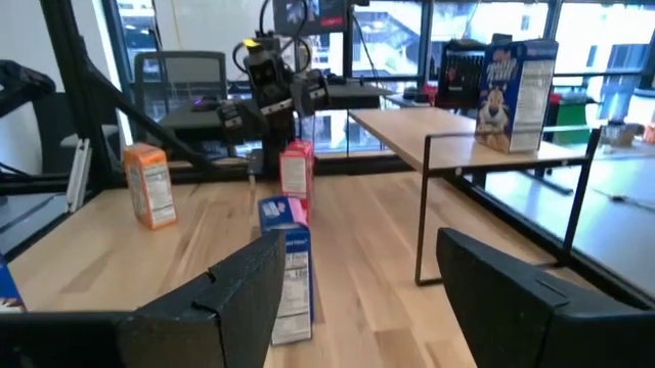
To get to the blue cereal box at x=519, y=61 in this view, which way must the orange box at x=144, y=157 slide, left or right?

Right

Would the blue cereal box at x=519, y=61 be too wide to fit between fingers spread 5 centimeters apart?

Yep

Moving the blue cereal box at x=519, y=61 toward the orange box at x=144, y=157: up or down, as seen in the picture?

Down

